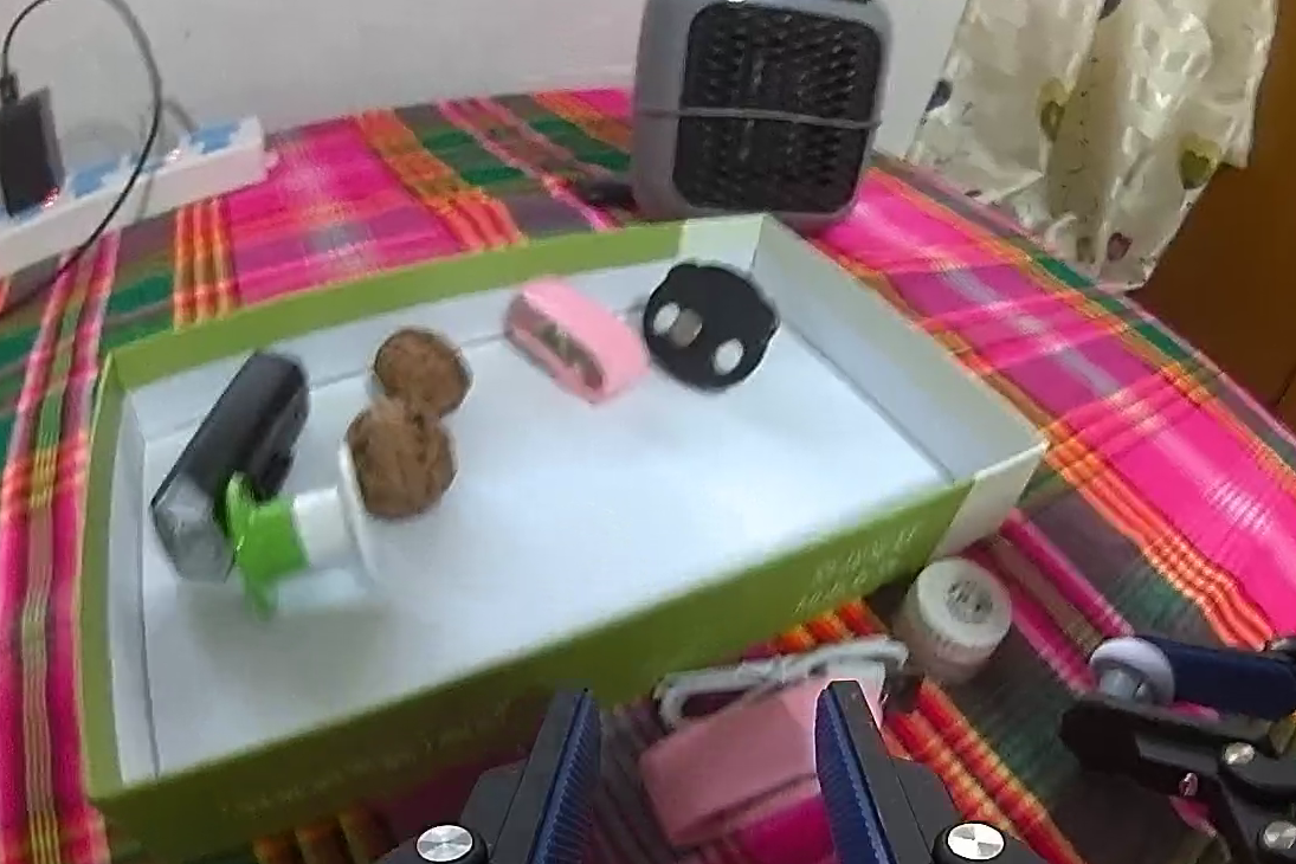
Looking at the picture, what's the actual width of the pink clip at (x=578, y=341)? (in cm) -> Maybe 2.8 cm.
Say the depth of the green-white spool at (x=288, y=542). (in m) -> It's about 0.139 m away.
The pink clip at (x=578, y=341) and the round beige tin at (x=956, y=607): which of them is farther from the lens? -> It would be the pink clip.
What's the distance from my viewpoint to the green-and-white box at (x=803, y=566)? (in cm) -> 15.1 cm from the camera.
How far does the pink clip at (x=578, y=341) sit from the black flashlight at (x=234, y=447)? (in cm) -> Approximately 10.4 cm.
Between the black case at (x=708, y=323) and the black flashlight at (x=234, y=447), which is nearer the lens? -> The black flashlight, I think.
